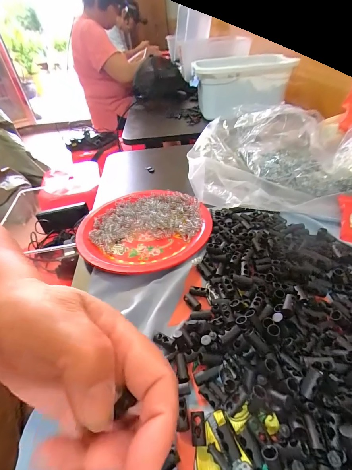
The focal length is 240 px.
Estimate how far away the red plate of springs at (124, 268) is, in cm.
31.0
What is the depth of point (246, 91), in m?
0.583
